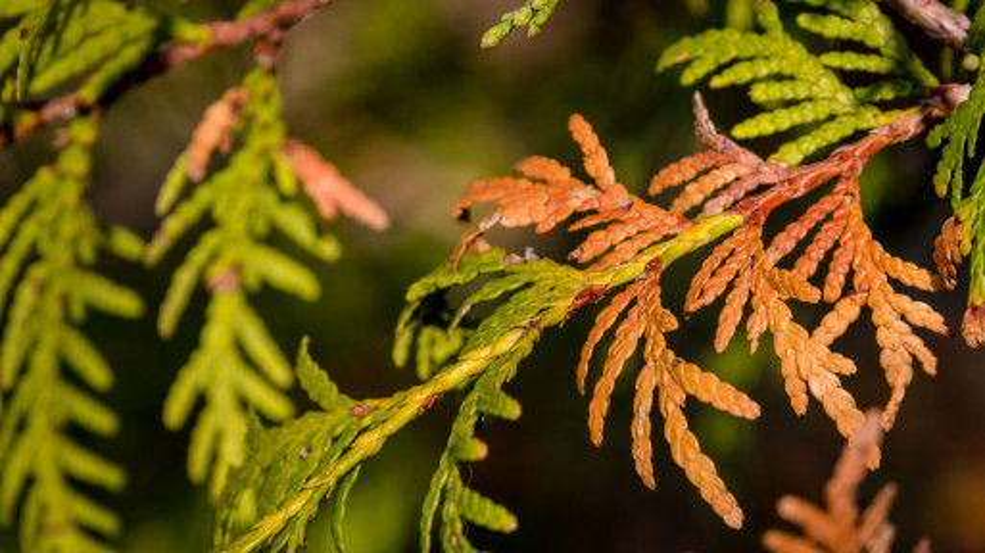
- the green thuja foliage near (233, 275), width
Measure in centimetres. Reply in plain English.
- The width across the green thuja foliage near (233, 275) works out to 3.1 cm.
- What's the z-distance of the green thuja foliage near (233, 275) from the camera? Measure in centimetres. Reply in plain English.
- Looking through the camera, the green thuja foliage near (233, 275) is about 17.0 cm away.
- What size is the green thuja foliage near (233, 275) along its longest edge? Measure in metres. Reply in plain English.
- The longest measurement of the green thuja foliage near (233, 275) is around 0.075 m.
